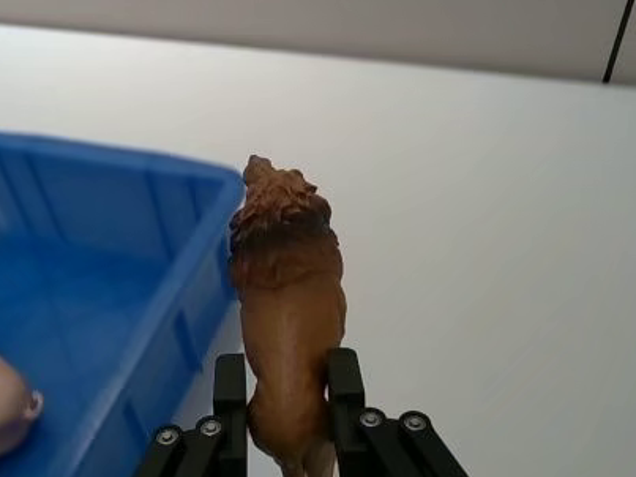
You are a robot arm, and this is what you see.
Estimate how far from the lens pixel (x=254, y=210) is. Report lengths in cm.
17 cm

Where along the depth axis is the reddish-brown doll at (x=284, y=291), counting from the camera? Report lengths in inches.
7 in

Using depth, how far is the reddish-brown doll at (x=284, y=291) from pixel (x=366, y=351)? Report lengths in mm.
146 mm

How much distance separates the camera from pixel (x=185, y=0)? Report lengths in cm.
52 cm

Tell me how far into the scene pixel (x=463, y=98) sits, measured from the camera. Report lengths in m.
0.46 m

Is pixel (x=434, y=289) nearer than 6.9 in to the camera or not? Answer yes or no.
no

